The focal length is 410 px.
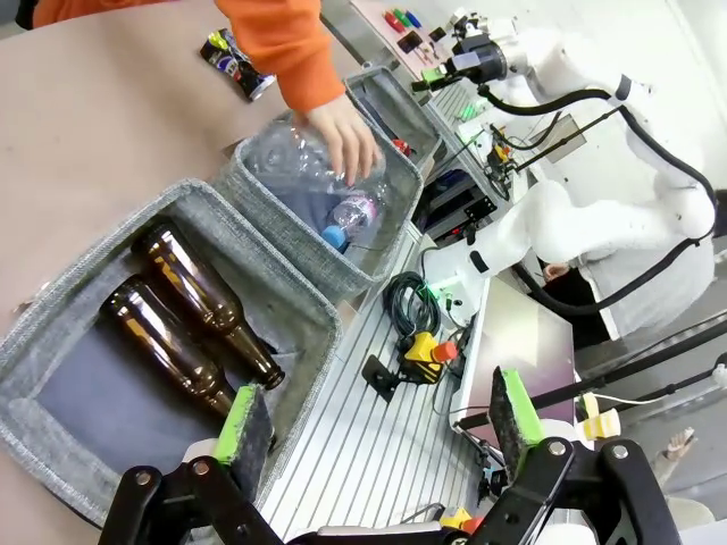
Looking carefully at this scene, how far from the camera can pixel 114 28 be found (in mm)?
440

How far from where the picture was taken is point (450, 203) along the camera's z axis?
7.332ft

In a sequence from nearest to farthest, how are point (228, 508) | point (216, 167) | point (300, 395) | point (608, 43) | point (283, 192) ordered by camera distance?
point (228, 508)
point (300, 395)
point (216, 167)
point (283, 192)
point (608, 43)

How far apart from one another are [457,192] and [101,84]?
199.8 cm

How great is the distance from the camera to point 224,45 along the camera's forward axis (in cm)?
53.3

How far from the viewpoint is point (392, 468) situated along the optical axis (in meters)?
0.672

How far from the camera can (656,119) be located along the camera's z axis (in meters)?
0.594

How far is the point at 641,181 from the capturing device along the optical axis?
2.593m

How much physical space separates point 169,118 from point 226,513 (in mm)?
513

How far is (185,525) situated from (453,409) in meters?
0.837

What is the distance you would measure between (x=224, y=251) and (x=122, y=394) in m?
0.171

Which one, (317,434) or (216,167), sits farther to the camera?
(317,434)

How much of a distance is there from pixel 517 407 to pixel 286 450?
263 mm

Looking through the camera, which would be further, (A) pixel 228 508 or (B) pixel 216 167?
(B) pixel 216 167

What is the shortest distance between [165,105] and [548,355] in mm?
1099

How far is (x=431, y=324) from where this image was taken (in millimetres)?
919

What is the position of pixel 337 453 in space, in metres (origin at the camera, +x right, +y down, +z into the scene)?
(-0.040, 0.272, 0.602)

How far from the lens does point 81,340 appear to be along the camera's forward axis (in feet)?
0.960

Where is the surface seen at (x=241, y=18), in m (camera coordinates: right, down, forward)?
(-0.139, -0.296, 0.391)

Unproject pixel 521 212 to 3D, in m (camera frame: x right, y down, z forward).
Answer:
(0.347, -0.144, 0.850)

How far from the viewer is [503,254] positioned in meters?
0.886

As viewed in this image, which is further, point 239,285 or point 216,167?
point 216,167

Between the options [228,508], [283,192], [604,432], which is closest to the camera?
[228,508]
